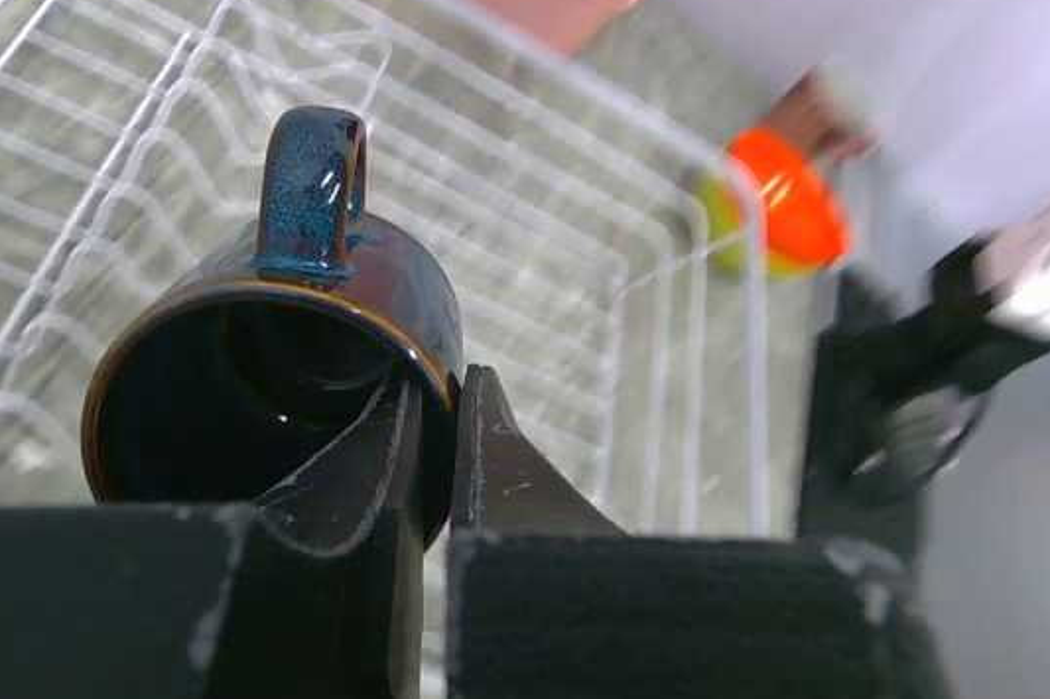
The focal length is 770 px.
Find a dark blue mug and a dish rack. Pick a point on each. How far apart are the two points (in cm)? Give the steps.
Dark blue mug: at (264, 353), depth ≈ 16.7 cm
Dish rack: at (99, 10), depth ≈ 41.8 cm
Offset across the image ≈ 23.3 cm
Depth offset = 41.8 - 16.7 = 25.1 cm
Total distance = sqrt(offset across the image^2 + depth offset^2) = sqrt(23.3^2 + 25.1^2) = 34.2 cm
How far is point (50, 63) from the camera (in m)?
0.39
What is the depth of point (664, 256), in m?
0.57
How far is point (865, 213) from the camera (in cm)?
74.2
